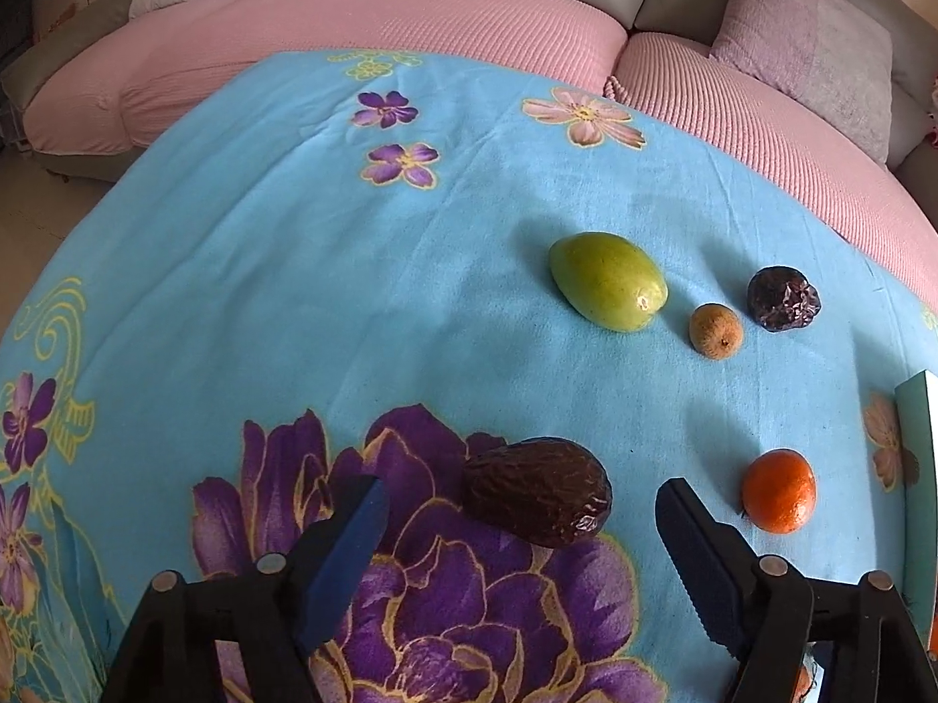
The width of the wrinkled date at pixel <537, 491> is 45 millimetres.
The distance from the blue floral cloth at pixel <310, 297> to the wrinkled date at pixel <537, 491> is 111 millimetres.
